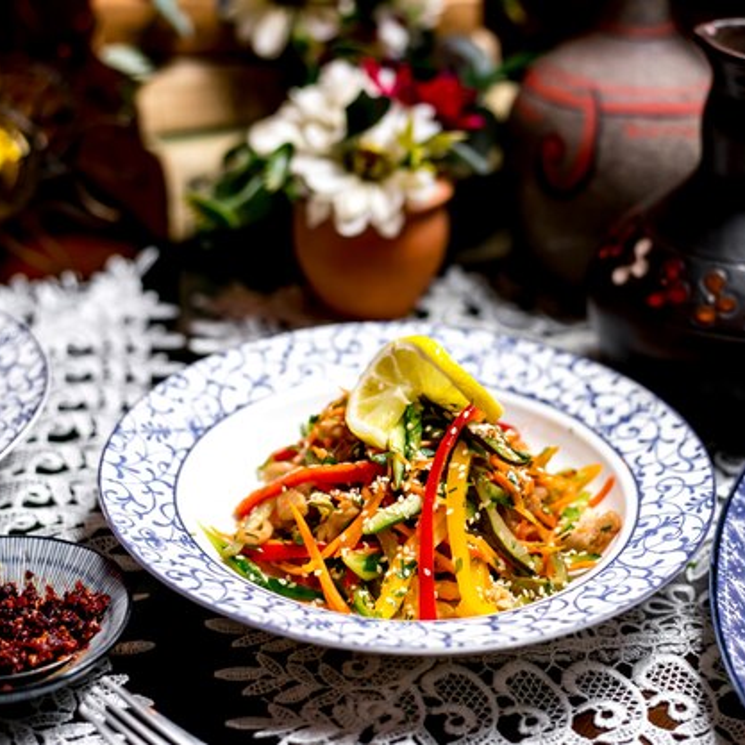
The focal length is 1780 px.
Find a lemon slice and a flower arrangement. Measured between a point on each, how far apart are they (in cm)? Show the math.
Lemon slice: at (410, 386), depth ≈ 76.0 cm
Flower arrangement: at (352, 149), depth ≈ 92.2 cm
Difference across the image ≈ 12.5 cm
Depth difference = 92.2 - 76.0 = 16.2 cm
Total distance = sqrt(difference across the image^2 + depth difference^2) = sqrt(12.5^2 + 16.2^2) = 20.5 cm
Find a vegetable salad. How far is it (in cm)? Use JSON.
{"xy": [417, 518], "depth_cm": 72.8}
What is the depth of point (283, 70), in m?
1.06
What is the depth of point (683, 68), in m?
0.95
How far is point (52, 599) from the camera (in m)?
0.69
